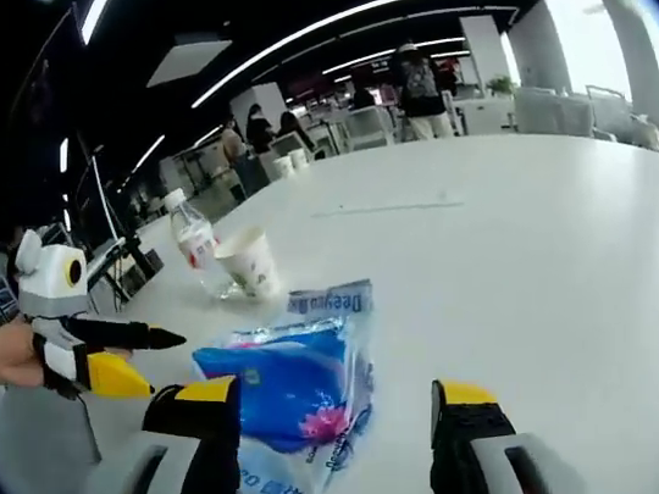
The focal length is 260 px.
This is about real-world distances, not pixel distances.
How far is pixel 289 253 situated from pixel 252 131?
3.344 m

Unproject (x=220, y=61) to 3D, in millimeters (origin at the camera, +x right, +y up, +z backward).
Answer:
(-1835, 3196, -3247)

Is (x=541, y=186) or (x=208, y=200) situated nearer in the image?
(x=541, y=186)

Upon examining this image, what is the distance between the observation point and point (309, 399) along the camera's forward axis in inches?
6.21

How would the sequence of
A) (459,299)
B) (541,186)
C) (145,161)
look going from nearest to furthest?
1. (459,299)
2. (541,186)
3. (145,161)

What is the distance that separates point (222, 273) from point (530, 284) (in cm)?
38.6

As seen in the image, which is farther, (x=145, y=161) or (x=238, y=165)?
(x=145, y=161)

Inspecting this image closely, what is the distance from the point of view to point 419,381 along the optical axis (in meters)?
0.164

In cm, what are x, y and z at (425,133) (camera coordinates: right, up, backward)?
(92.5, 113.1, -223.7)

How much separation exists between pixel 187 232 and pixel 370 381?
11.62 inches

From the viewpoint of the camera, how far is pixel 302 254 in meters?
0.401

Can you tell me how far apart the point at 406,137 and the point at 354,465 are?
3.173 metres

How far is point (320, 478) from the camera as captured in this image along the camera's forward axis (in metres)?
0.112

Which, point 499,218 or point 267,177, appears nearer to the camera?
point 499,218

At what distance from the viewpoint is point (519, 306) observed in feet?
0.589

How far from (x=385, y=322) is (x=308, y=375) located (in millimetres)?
92

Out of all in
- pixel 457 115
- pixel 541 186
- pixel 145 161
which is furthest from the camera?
pixel 145 161

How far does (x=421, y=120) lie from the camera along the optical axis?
7.089 feet

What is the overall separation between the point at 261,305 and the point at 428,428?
247 mm

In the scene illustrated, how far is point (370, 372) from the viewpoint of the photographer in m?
0.173

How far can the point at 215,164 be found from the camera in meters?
5.032

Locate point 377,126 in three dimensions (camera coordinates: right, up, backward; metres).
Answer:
(0.492, 1.267, -2.449)

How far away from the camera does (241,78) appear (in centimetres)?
465.3
